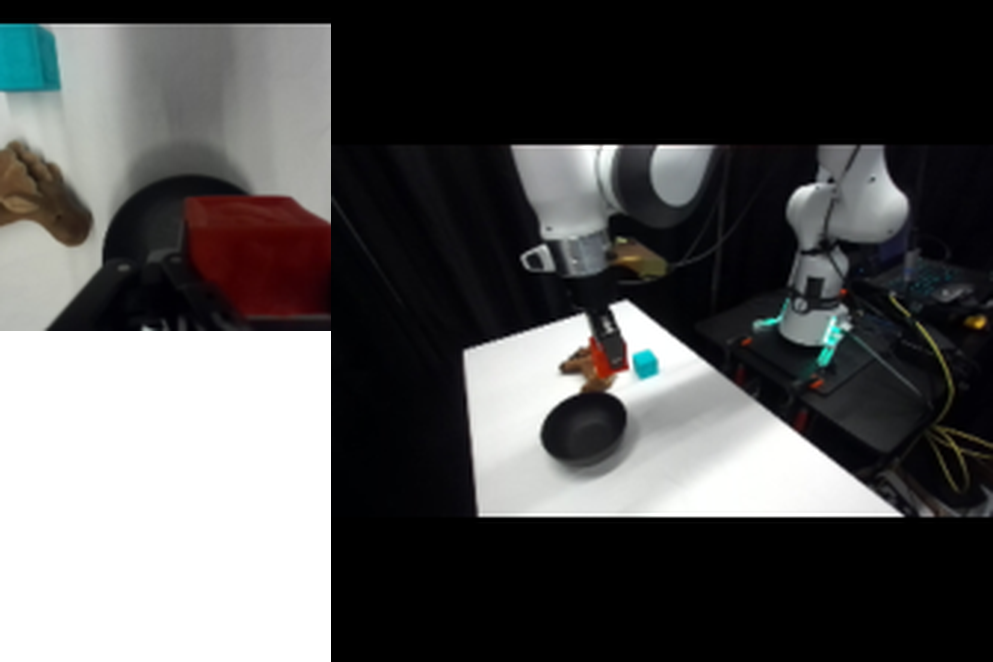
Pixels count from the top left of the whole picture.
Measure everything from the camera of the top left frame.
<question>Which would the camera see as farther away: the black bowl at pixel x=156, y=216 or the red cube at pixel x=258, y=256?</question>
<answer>black bowl</answer>
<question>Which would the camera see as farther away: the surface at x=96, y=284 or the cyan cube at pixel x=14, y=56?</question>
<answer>cyan cube at pixel x=14, y=56</answer>
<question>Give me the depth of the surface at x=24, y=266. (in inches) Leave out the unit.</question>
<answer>15.1</answer>
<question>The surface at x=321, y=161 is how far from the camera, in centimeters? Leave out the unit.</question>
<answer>35.4</answer>
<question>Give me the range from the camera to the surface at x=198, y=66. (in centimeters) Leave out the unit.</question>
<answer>34.6</answer>
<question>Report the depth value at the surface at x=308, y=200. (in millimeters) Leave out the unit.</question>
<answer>360</answer>
